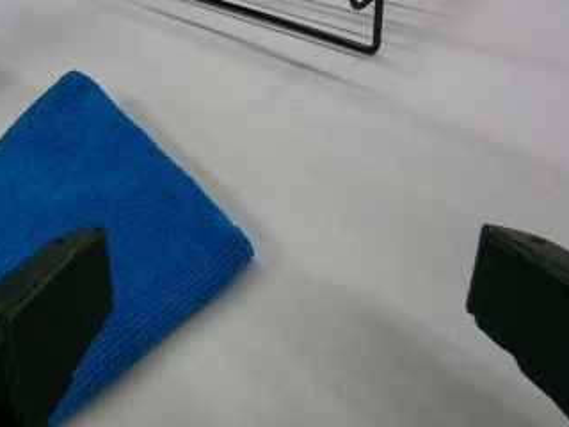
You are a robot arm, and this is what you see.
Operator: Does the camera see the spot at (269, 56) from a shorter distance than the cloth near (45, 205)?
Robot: no
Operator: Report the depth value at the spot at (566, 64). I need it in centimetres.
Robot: 19.4 cm
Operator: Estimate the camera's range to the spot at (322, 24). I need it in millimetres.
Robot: 243 mm
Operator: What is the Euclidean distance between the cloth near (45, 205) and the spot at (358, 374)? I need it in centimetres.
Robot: 15.2 cm
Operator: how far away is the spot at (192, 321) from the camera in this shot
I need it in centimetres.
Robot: 14.3 cm
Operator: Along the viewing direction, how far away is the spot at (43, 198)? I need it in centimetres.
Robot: 17.2 cm
